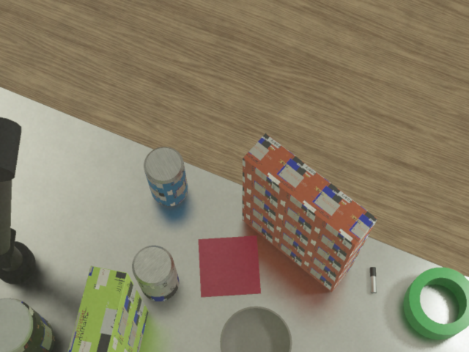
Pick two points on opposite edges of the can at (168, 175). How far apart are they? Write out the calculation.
Physical size ≈ 6.2 cm
Edge pixels: (148, 182), (185, 170)
Apparent size = √((185 − 148)² + (182 − 170)²) = 39 px
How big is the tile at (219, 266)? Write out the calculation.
Physical size ≈ 10.1 cm
Edge pixels: (199, 268), (258, 264)
Apparent size = √((258 − 199)² + (268 − 264)²) = 59 px
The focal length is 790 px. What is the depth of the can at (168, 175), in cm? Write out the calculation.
Distance from the camera = focal length × physical size ÷ apparent size = 790 × 6.2 ÷ 39 = 125.6 cm
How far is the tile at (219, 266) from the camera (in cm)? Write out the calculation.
Distance from the camera = focal length × physical size ÷ apparent size = 790 × 10.1 ÷ 59 = 135.2 cm
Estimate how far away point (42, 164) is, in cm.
142.1
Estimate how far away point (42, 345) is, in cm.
123.9
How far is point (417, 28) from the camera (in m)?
2.395
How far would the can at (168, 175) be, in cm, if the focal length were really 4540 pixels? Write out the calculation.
Distance from the camera = focal length × physical size ÷ apparent size = 4540 × 6.2 ÷ 39 = 721.7 cm
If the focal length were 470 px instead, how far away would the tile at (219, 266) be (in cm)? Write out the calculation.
Distance from the camera = focal length × physical size ÷ apparent size = 470 × 10.1 ÷ 59 = 80.5 cm
